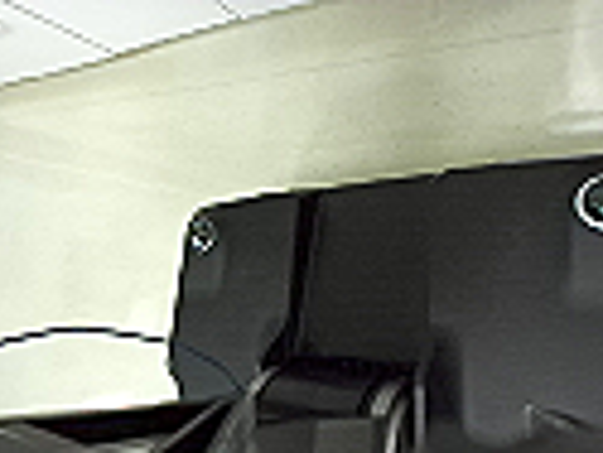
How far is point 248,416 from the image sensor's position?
15.7 cm

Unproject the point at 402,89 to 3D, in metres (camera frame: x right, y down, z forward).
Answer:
(0.195, -0.265, 0.829)

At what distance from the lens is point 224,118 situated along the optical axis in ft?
3.577

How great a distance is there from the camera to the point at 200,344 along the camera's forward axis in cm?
65.6

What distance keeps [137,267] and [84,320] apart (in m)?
0.282

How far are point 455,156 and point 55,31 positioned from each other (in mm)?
1070

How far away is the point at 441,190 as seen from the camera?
485mm

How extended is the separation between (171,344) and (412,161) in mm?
523

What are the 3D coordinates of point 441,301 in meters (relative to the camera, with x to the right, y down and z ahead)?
(0.149, 0.080, 0.458)

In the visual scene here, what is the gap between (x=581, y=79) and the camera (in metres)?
0.665

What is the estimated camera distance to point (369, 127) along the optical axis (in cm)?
85.9

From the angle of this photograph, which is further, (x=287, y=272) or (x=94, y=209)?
(x=94, y=209)

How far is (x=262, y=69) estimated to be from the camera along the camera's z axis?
1035mm

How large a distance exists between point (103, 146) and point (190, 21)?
1.844 feet

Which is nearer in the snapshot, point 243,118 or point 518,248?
point 518,248

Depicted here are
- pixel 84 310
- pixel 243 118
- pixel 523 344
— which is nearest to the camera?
pixel 523 344

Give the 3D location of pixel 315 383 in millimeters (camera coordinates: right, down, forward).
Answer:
(16, 167, 463)

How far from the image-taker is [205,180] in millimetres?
1104

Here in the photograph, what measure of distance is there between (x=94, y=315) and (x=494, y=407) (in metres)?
1.212

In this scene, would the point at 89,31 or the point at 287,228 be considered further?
the point at 89,31

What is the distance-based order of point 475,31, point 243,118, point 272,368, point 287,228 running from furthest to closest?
point 243,118 > point 475,31 > point 287,228 > point 272,368

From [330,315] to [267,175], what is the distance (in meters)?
0.490

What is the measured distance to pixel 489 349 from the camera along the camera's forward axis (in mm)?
426
